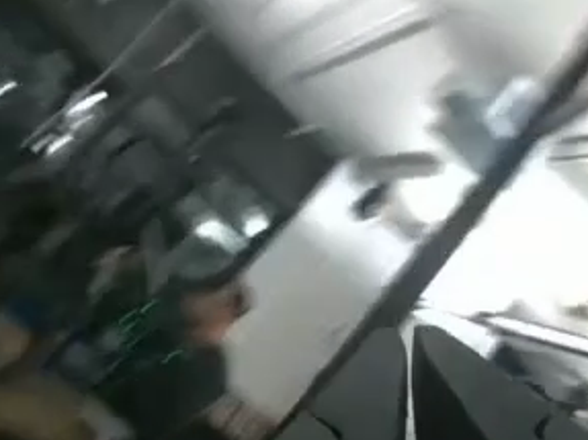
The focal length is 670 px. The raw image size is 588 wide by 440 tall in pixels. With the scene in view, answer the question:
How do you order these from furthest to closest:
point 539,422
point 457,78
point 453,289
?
point 453,289
point 457,78
point 539,422

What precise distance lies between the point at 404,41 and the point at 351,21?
0.280 m

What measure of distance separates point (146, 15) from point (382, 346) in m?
3.858

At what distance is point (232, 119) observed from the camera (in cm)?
370.6

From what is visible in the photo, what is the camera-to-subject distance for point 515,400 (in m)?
0.075

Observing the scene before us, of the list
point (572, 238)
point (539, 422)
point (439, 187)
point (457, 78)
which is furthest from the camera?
point (439, 187)

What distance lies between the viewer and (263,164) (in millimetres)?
3704

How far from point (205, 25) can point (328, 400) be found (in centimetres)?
388.1

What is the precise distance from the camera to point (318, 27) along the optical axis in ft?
10.147

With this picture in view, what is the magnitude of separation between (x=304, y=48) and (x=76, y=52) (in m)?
1.225

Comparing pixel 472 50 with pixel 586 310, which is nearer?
pixel 472 50

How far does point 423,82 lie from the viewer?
9.325 ft

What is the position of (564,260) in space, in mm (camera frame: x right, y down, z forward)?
(1248, 188, 2955)

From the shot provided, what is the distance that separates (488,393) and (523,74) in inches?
97.23

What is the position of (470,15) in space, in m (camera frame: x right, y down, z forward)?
(0.633, -0.733, 2.343)

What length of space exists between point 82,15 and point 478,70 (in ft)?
7.235

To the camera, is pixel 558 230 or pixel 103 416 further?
pixel 558 230

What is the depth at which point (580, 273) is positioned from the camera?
291.8 cm

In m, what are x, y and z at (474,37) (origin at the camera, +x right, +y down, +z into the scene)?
(0.668, -0.672, 2.412)

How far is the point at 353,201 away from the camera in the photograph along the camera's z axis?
12.408 feet

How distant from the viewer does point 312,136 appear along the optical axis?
3.804 m

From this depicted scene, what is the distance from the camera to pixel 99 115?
3.554m

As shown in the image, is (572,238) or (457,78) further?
(572,238)
